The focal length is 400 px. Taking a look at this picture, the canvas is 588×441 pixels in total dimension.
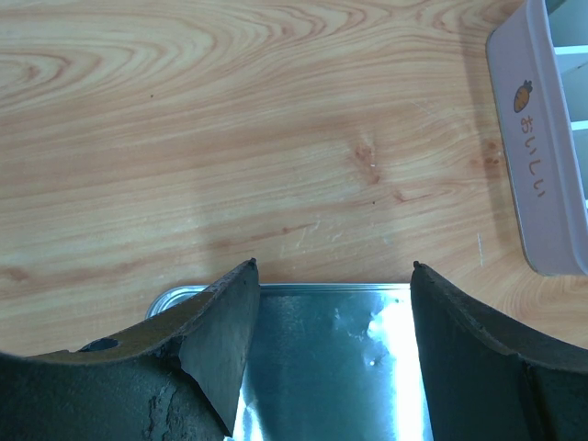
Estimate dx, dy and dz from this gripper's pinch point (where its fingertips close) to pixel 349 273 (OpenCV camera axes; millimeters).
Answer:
(20, 14, 96)

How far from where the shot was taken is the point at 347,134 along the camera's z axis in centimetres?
25.3

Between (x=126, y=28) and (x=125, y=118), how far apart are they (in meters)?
0.056

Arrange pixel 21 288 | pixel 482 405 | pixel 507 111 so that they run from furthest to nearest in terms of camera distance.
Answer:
pixel 507 111
pixel 21 288
pixel 482 405

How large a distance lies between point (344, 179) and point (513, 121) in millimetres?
119

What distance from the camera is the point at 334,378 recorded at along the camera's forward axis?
0.234 m

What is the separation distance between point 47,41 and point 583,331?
387 mm

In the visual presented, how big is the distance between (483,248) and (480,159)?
6.1cm

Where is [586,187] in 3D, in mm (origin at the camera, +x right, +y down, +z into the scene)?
(196, -22, 244)

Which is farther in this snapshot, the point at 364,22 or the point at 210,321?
the point at 364,22

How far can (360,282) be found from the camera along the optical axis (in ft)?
0.800

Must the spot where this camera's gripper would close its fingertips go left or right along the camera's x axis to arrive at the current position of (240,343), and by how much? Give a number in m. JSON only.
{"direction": "left", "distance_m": 0.031}

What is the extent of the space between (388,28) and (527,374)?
258 mm

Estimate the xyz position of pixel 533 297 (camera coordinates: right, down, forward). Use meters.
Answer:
(0.163, 0.052, 0.252)

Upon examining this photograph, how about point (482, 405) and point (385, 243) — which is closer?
point (482, 405)

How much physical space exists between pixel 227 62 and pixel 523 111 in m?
0.189

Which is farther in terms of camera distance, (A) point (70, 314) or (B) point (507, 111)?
(B) point (507, 111)

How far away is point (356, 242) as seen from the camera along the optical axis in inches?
9.71

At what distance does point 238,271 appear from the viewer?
131 millimetres

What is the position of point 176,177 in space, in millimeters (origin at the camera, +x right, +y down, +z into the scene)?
(-68, -25, 242)

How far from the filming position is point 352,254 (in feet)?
0.805

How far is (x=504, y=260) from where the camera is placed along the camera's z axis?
0.830ft

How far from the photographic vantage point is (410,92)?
0.851ft

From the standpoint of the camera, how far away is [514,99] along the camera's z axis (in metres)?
0.244

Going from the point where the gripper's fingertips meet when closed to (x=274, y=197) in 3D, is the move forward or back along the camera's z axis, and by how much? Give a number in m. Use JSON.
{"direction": "forward", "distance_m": 0.097}

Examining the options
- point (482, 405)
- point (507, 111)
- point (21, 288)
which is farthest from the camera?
point (507, 111)

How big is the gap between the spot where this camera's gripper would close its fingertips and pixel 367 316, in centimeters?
10.4
